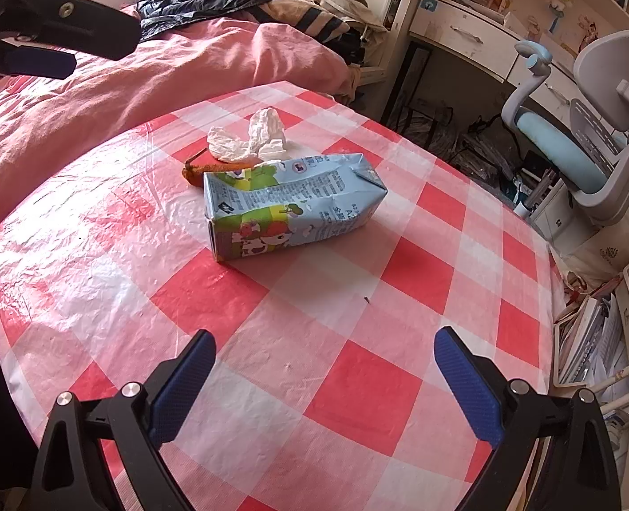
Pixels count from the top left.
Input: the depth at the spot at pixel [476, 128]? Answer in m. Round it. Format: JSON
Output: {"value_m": 1.09}
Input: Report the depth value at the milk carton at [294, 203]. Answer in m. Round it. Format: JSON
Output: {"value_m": 0.17}
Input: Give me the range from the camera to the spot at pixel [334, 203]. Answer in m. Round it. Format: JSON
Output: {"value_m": 0.18}
